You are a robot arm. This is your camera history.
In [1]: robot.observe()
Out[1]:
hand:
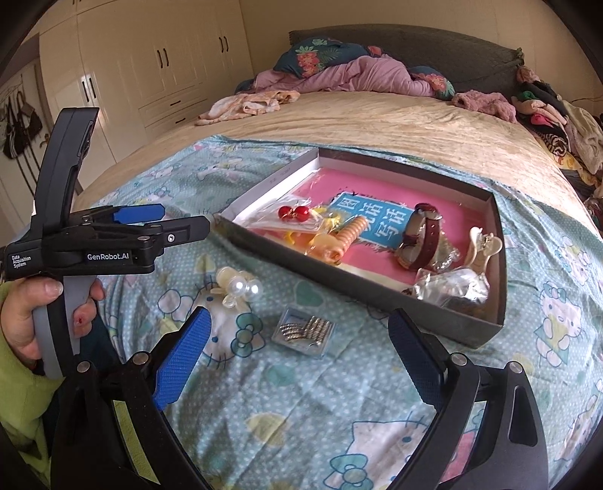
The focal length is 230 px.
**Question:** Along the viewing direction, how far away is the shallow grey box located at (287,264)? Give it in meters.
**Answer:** 0.220

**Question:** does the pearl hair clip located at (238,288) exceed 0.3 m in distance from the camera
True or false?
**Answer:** False.

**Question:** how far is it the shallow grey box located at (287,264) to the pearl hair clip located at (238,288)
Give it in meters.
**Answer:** 0.053

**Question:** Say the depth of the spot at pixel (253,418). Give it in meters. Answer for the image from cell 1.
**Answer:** 0.139

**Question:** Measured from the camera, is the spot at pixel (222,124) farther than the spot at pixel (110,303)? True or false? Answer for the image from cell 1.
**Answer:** True.

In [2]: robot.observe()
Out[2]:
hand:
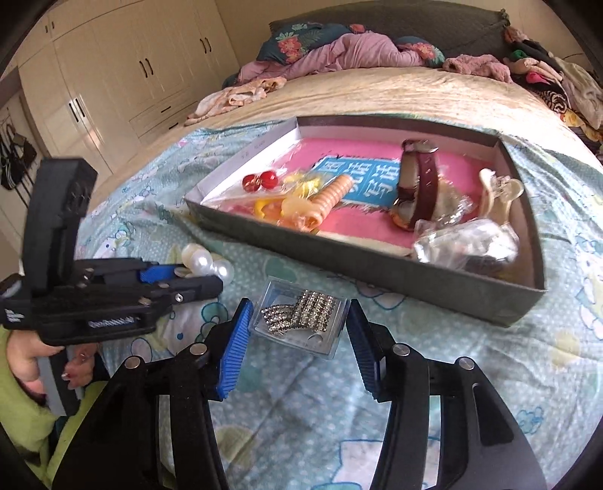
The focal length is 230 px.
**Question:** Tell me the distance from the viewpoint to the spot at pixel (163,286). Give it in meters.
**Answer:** 0.129

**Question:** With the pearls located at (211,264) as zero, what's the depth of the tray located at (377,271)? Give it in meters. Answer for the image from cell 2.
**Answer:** -0.039

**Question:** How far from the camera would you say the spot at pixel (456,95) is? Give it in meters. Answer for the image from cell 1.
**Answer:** 0.854

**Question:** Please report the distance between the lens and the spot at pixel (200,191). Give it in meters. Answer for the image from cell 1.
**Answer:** 0.404

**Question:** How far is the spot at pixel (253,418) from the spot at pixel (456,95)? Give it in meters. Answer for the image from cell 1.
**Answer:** 1.518

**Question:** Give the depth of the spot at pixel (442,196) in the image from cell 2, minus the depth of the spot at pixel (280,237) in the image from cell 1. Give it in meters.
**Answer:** -0.101

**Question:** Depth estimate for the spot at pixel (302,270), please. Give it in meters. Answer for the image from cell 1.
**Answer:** 0.211

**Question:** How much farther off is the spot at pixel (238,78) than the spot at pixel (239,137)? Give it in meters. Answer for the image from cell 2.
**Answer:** 0.669

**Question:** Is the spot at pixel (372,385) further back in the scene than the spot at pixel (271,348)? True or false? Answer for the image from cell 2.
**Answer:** False.

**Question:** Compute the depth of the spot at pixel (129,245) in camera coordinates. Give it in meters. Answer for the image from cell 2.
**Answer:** 0.265

